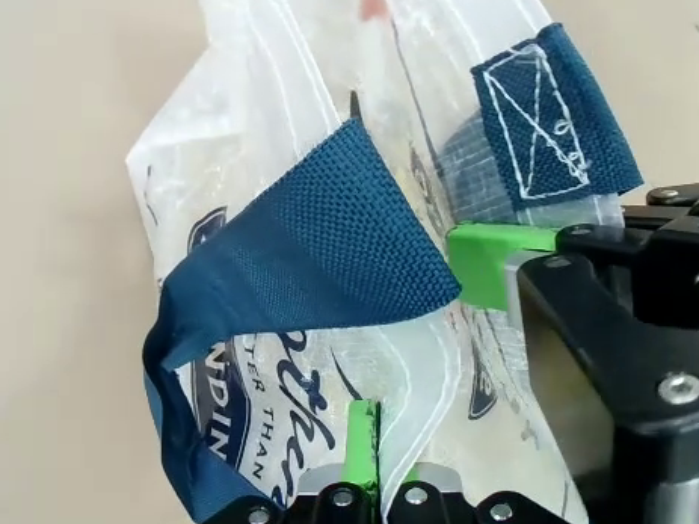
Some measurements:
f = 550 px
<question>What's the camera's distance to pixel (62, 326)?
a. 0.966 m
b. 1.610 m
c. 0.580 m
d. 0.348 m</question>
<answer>d</answer>
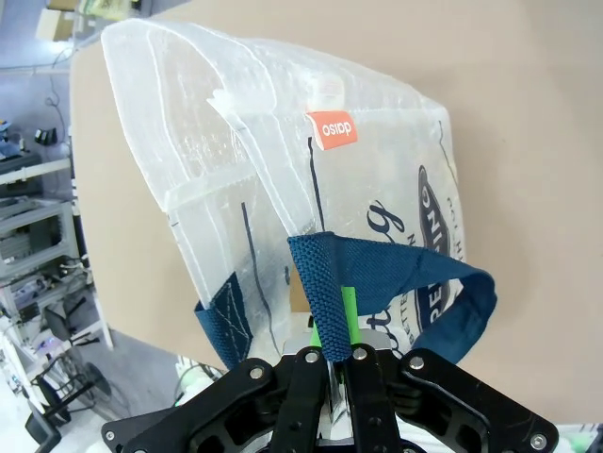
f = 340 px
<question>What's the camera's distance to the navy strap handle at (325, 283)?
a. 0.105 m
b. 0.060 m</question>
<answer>a</answer>
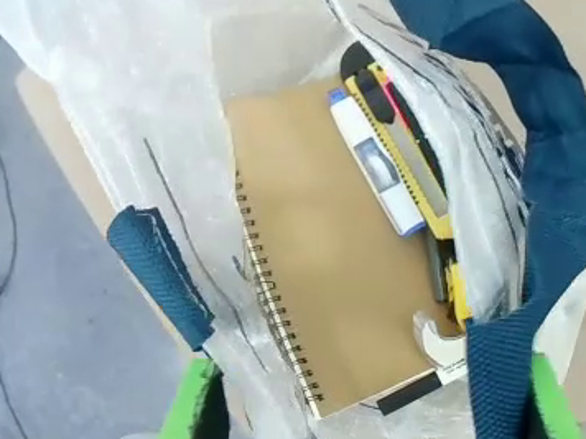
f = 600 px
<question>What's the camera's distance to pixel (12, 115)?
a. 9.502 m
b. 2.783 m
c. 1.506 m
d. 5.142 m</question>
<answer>c</answer>
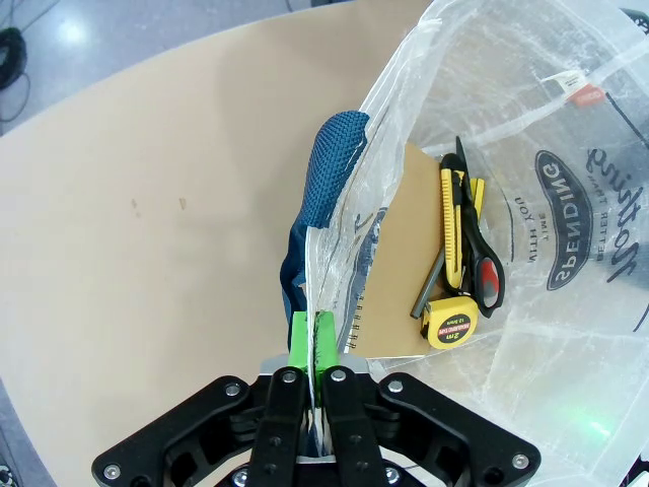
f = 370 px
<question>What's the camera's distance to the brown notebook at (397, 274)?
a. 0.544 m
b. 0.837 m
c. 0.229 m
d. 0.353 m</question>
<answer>d</answer>
